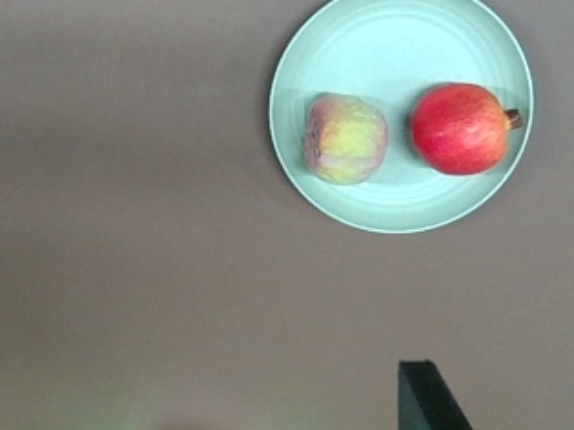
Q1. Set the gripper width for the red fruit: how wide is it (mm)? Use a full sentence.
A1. Side to side, the width of the red fruit is about 77 millimeters.

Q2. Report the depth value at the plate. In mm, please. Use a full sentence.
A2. The z-distance from the camera to the plate is 608 millimeters.

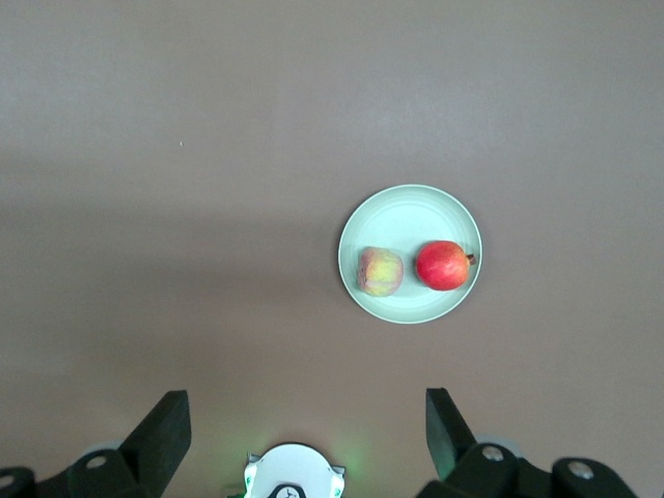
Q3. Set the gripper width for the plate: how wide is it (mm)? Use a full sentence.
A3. Side to side, the width of the plate is about 224 millimeters.

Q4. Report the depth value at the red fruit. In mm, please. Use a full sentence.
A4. The z-distance from the camera to the red fruit is 573 millimeters.

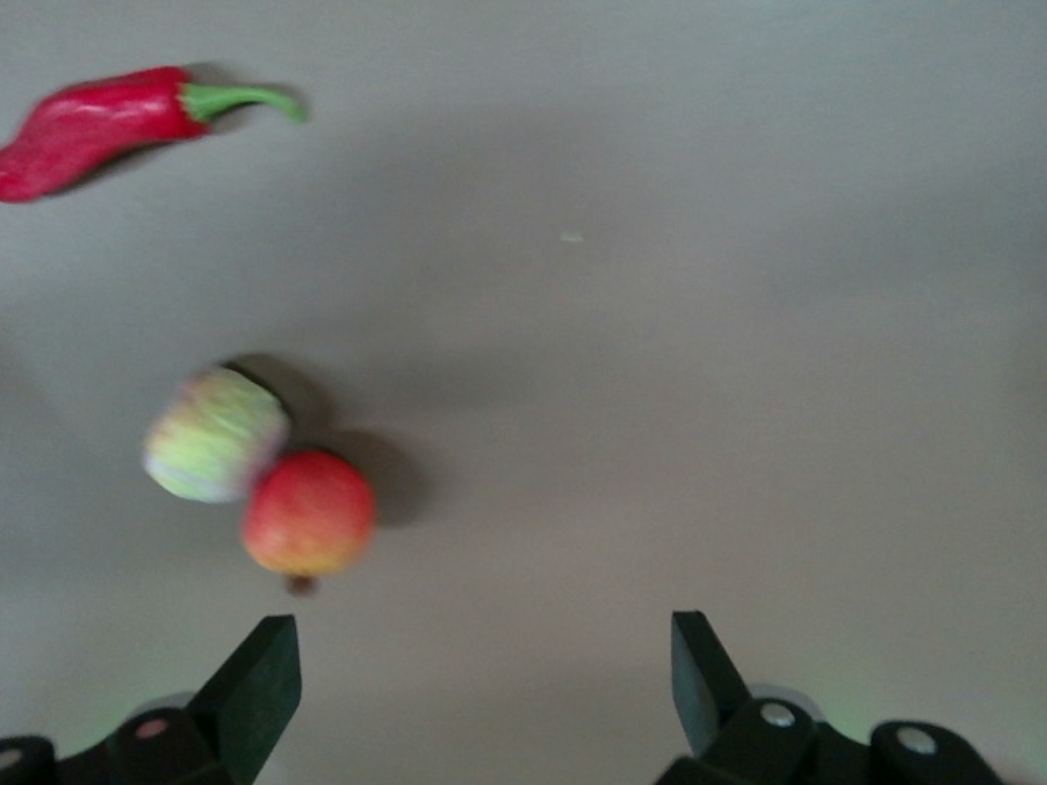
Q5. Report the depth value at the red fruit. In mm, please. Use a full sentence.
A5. The z-distance from the camera to the red fruit is 361 millimeters.

